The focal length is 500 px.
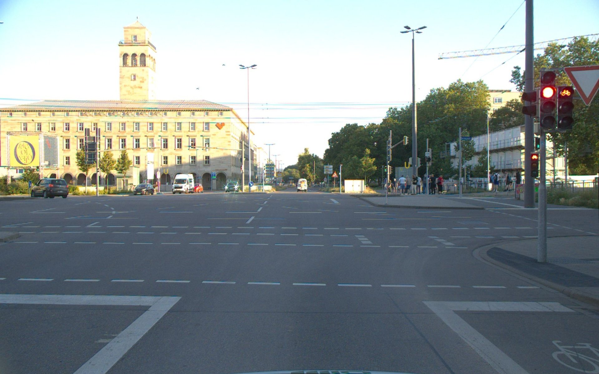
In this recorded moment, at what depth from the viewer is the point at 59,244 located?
1197 cm

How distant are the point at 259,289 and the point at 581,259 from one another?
6748 millimetres

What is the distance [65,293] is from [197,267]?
2.45 meters

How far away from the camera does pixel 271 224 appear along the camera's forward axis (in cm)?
1720

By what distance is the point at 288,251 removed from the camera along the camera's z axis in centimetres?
1135

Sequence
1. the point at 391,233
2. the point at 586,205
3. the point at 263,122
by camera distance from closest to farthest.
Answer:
the point at 391,233, the point at 586,205, the point at 263,122

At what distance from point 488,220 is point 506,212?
3544 millimetres

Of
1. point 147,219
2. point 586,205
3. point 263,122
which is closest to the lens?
point 147,219

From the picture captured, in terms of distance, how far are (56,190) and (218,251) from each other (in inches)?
1414

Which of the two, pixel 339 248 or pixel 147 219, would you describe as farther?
pixel 147 219

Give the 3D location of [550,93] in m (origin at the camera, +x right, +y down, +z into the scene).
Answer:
(4.76, -1.67, 9.73)

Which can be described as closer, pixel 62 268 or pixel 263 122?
pixel 62 268

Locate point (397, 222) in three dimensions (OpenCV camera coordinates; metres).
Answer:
(3.40, 1.32, 18.30)

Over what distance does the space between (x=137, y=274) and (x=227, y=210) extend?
1589 cm

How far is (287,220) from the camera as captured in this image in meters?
18.5

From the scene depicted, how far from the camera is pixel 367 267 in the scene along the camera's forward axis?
934 cm

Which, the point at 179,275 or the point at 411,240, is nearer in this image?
the point at 179,275

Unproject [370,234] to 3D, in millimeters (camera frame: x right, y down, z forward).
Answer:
(1952, 1412, 14805)

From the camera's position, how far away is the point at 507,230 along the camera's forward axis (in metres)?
15.6

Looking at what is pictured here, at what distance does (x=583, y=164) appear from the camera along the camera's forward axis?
7841 cm

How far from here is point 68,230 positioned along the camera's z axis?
50.5ft

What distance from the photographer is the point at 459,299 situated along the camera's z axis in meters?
6.95

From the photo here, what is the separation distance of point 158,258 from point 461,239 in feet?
26.7
